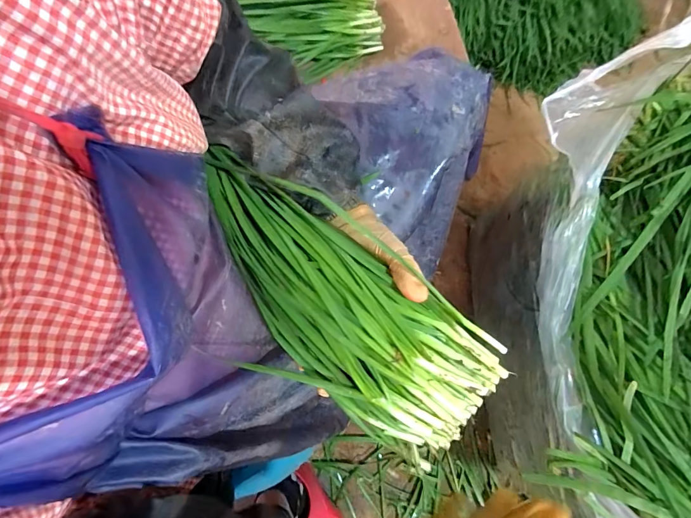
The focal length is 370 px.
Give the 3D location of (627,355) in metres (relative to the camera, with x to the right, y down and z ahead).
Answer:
(0.316, 0.108, 0.411)

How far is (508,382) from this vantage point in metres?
0.604

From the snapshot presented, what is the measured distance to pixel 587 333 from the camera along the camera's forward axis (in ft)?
1.400

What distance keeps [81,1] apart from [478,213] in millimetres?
874

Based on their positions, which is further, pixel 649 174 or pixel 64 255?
pixel 649 174

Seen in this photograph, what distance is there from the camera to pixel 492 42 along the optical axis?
96.3 cm

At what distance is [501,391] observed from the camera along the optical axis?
2.038ft

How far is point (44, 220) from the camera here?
157 mm

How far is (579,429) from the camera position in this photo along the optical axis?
398mm

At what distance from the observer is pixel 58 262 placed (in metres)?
0.164

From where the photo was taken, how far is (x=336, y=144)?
34.8 centimetres

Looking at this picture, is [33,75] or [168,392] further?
[168,392]

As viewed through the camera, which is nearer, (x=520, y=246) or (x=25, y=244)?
(x=25, y=244)

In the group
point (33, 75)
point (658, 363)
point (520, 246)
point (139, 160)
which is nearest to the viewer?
point (33, 75)

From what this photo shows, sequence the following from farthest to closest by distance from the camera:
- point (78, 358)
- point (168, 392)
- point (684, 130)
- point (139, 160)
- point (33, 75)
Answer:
point (684, 130) → point (168, 392) → point (139, 160) → point (78, 358) → point (33, 75)

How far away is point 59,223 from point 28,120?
0.151 feet

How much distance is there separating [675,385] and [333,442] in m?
0.570

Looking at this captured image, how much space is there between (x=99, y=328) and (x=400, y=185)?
1.044 ft

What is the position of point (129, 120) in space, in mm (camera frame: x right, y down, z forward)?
(-120, -76, 203)

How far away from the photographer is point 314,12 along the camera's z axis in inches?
22.38

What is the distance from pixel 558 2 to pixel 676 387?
98.5 cm

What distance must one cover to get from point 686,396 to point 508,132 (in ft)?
2.630

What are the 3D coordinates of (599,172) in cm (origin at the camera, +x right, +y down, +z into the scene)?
(30.2, -10.3, 43.7)
